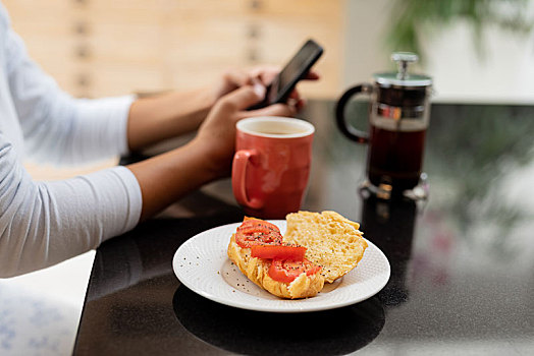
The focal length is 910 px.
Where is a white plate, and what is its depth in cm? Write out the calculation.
Location: (246, 295)
Edges: (172, 267), (382, 287)
Size in pixels = sqrt((382 - 172)**2 + (287 - 267)**2) = 211 px
Actual size ~ 20.6 cm
Depth = focal length * actual size / size in pixels = 910 * 20.6 / 211 = 88.8 cm
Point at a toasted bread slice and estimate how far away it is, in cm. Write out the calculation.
Location: (266, 281)
Edges: (228, 254), (315, 294)
Size in pixels = sqrt((315 - 228)**2 + (294 - 254)**2) = 96 px
Actual size ~ 9.1 cm
Depth = focal length * actual size / size in pixels = 910 * 9.1 / 96 = 86.3 cm
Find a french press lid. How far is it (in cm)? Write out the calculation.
Location: (403, 73)
Edges: (373, 75), (429, 76)
Size in pixels = sqrt((429 - 373)**2 + (76 - 75)**2) = 56 px
Actual size ~ 6.9 cm
Depth = focal length * actual size / size in pixels = 910 * 6.9 / 56 = 112.1 cm
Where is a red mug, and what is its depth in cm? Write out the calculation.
Location: (271, 165)
Edges: (263, 218), (279, 117)
Size in pixels = sqrt((279 - 263)**2 + (218 - 117)**2) = 102 px
Actual size ~ 11.8 cm
Depth = focal length * actual size / size in pixels = 910 * 11.8 / 102 = 105.3 cm
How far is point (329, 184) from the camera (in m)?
1.20
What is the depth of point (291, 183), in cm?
105.2
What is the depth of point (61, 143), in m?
1.36
